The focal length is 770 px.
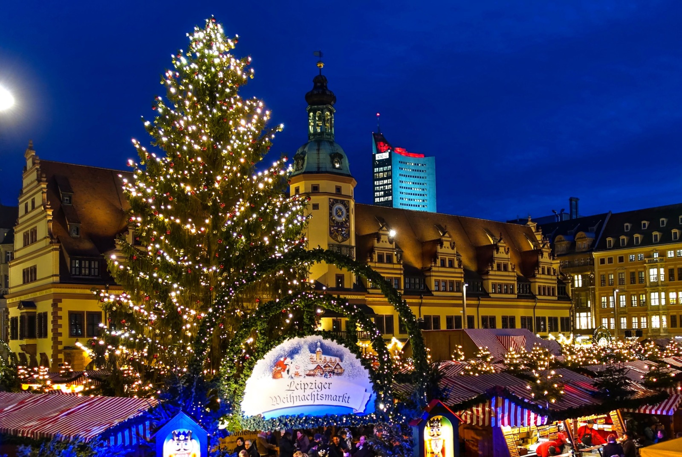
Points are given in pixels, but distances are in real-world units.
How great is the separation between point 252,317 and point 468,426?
7.33 m

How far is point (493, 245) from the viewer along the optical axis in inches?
2403

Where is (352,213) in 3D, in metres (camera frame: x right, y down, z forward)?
(0.76, -0.94, 50.06)

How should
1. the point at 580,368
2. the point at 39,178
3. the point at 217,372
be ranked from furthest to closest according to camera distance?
the point at 39,178 → the point at 580,368 → the point at 217,372

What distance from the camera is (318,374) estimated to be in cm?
1345

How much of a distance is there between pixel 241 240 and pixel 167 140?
326 cm

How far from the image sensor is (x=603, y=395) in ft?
62.8

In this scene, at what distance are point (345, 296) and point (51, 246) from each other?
18132 millimetres

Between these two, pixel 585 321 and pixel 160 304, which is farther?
pixel 585 321

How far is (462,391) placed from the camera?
1734 centimetres

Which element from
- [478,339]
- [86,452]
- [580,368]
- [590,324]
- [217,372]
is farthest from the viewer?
[590,324]

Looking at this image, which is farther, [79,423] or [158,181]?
[158,181]

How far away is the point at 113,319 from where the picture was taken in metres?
20.0

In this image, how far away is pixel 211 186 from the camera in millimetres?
19641

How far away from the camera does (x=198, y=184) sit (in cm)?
1967

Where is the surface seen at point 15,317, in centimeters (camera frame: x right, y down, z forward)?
(-1825, 497, 4312)

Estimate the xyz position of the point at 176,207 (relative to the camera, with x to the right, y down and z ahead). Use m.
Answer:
(-4.15, -0.54, 19.42)

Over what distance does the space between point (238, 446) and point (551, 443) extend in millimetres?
8122

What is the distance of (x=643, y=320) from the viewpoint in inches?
2788

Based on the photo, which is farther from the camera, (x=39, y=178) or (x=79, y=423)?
(x=39, y=178)

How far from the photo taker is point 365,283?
5109 centimetres

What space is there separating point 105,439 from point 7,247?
5622 centimetres

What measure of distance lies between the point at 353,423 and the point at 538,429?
8.83 meters
